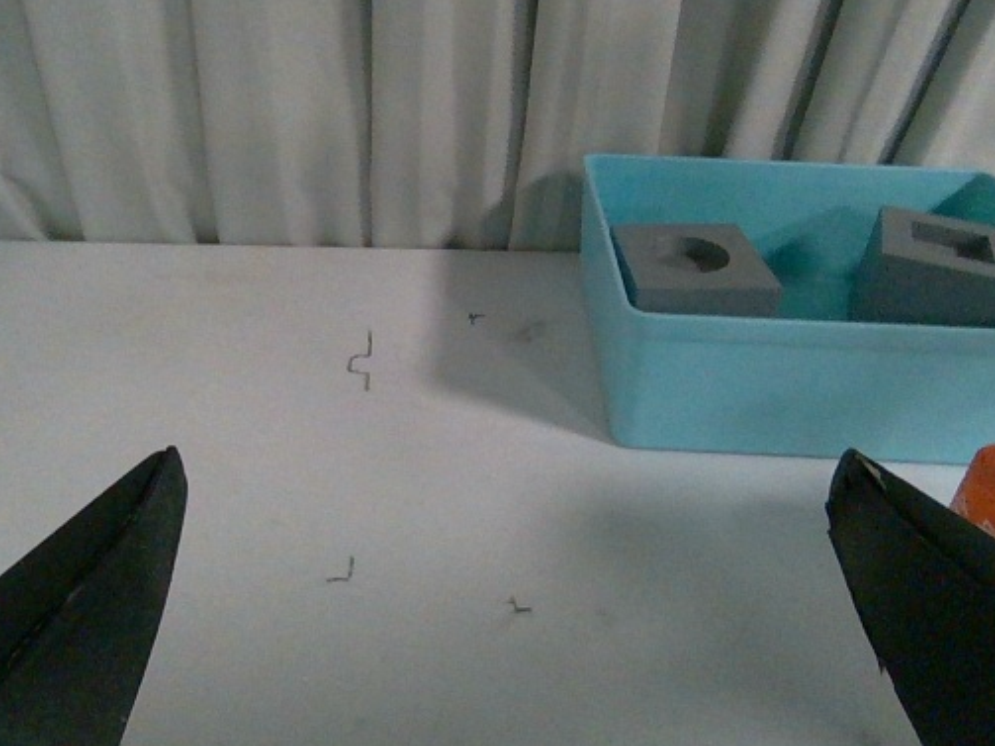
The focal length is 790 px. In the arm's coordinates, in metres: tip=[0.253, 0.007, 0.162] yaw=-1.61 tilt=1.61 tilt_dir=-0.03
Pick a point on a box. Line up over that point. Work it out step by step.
Box: pixel (808, 380)
Spot straight below the gripper: below the image
Offset right in the image ≈ 0.214 m
Offset up in the image ≈ 0.287 m
Image right, in the arm's axes = (cos(yaw), sin(yaw)) = (cos(-1.61), sin(-1.61)) = (-0.039, -0.999)
Image up, in the arm's axes = (-sin(yaw), cos(yaw)) = (0.999, -0.039)
Move = offset right × image right + offset up × image up = 0.214 × (-0.039, -0.999) + 0.287 × (0.999, -0.039) = (0.278, -0.225) m
Target = tip + move = (0.253, 0.007) + (0.278, -0.225) = (0.531, -0.218) m
Length of the move = √(0.278² + (-0.225)²) = 0.358 m
Lined up before the move (within 0.02 m)? 0.358 ≥ 0.02, so no
